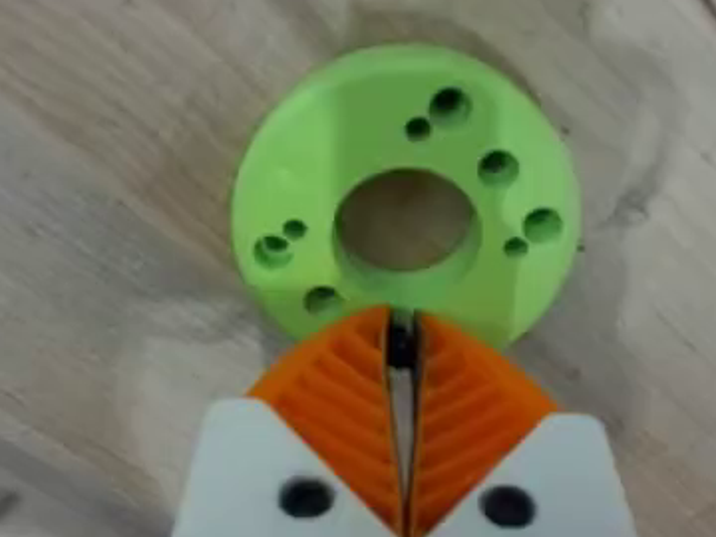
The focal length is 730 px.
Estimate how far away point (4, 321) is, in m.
0.215
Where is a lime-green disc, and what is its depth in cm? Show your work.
Position in the image: (406, 106)
Endpoints: (235, 186), (577, 200)
Size in the image = √((577 - 235)² + (200 - 186)²) = 342 px
Real size ≈ 8.4 cm
Depth = focal length × real size / size in the image = 730 × 8.4 / 342 = 17.9 cm
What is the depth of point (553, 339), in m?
0.222
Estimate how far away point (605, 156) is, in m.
0.193
